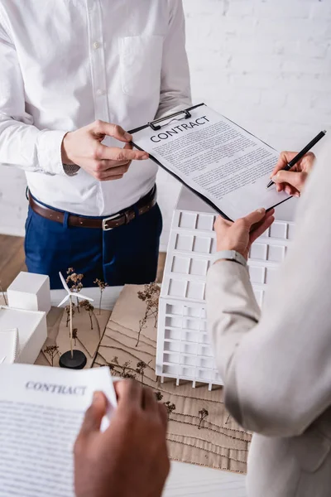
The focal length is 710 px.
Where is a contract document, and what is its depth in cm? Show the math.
Location: (213, 160)
Edges: (149, 123), (285, 200)
Size in pixels = sqrt((285 - 149)**2 + (200 - 123)**2) = 156 px
Physical size ~ 30.0 cm
Depth = focal length * physical size / size in pixels = 710 * 30.0 / 156 = 136.5 cm
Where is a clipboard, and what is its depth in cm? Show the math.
Location: (186, 116)
Edges: (151, 121), (271, 209)
Size in pixels = sqrt((271 - 151)**2 + (209 - 121)**2) = 149 px
Physical size ~ 30.1 cm
Depth = focal length * physical size / size in pixels = 710 * 30.1 / 149 = 143.4 cm
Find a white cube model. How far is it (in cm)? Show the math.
Location: (192, 282)
Edges: (162, 378), (291, 200)
Size in pixels = sqrt((291 - 162)**2 + (378 - 200)**2) = 220 px
Physical size ~ 41.5 cm
Depth = focal length * physical size / size in pixels = 710 * 41.5 / 220 = 133.9 cm
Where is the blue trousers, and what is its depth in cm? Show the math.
Location: (94, 250)
Edges: (25, 248), (157, 250)
Size in pixels = sqrt((157 - 25)**2 + (250 - 248)**2) = 132 px
Physical size ~ 34.1 cm
Depth = focal length * physical size / size in pixels = 710 * 34.1 / 132 = 183.4 cm
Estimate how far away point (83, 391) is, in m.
1.094
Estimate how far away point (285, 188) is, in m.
1.304
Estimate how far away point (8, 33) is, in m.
1.516
